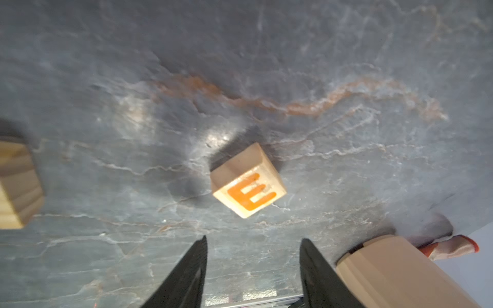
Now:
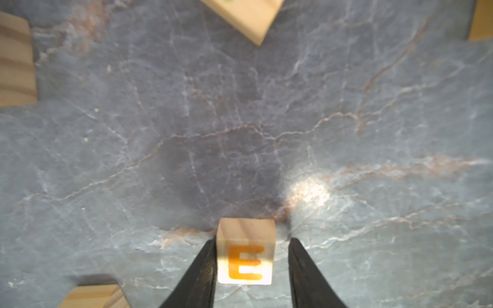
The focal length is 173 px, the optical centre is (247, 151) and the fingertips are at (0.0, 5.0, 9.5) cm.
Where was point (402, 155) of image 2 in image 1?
[426, 88]
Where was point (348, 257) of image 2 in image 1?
[333, 172]
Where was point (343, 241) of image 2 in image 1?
[340, 155]
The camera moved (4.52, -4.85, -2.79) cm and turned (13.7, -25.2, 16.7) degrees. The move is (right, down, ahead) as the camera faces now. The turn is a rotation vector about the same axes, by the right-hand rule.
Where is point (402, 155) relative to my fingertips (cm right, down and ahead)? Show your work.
In image 1: (426, 88)
Lens distortion: small
With the camera's turn undone = (426, 88) rotated by (-13.7, 25.2, -16.7) degrees = (618, 0)
Shift in x = 618 - 402 = 216 px
Pixels from centre = 618 - 247 = 371 px
Depth = (focal length * move right - pixels from centre * move ahead) / shift = (173 * 4.52 - 371 * (-2.79)) / 216 = (781.96 - (-1035.09)) / 216 = 1817.05 / 216 = 8.4 cm
Right of the camera = (x - centre x) * depth / focal length = (402 - 247) * 8.4 / 173 = 7.5 cm
Down from the camera = (y - centre y) * depth / focal length = (155 - 151) * 8.4 / 173 = 0.2 cm
From the fingertips = (right, down, depth) - fingertips = (7.5, 0.2, 8.4) - (0.0, 5.0, 9.5) = (7.5, -4.8, -1.1) cm
Between the fingers? no
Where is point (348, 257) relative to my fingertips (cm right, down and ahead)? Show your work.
In image 1: (333, 172)
Lens distortion: small
With the camera's turn undone = (333, 172) rotated by (-13.7, 25.2, -16.7) degrees = (487, 181)
Shift in x = 487 - 348 = 139 px
Pixels from centre = 487 - 247 = 240 px
Depth = (focal length * move right - pixels from centre * move ahead) / shift = (173 * 4.52 - 240 * (-2.79)) / 139 = (781.96 - (-669.6)) / 139 = 1451.56 / 139 = 10.4 cm
Right of the camera: about 6.1 cm
Down from the camera: about 6.0 cm
From the fingertips = (right, down, depth) - fingertips = (6.1, 6.0, 10.4) - (0.0, 5.0, 9.5) = (6.1, 1.0, 0.9) cm
Between the fingers? no
